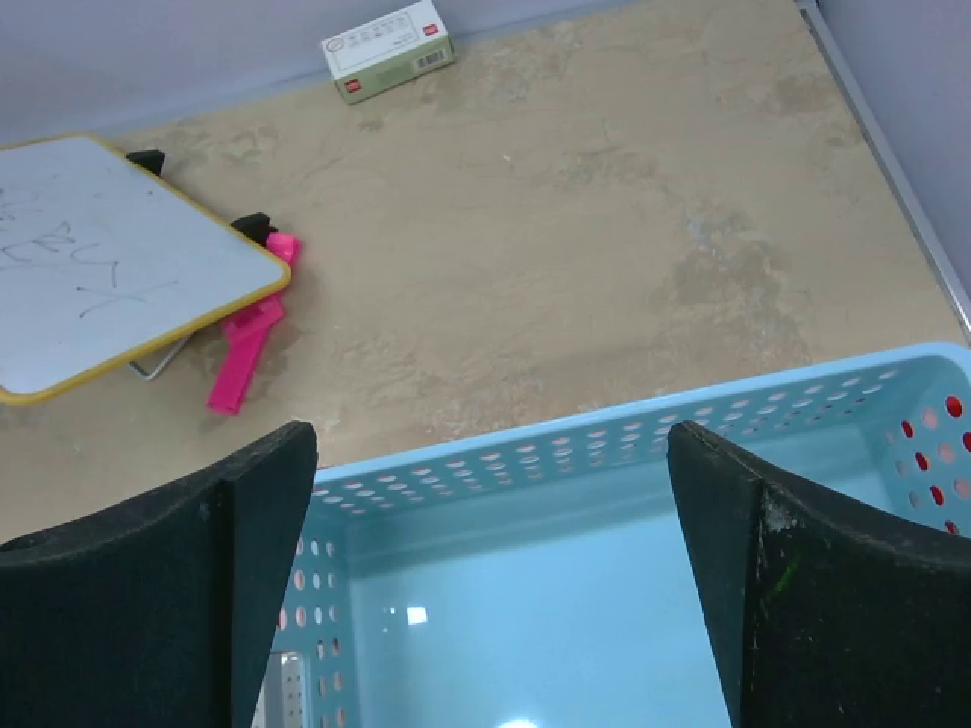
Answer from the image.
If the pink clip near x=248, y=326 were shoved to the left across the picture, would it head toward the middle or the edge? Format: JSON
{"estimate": "the edge"}
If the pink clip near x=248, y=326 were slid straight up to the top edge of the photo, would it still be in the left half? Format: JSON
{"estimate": "yes"}
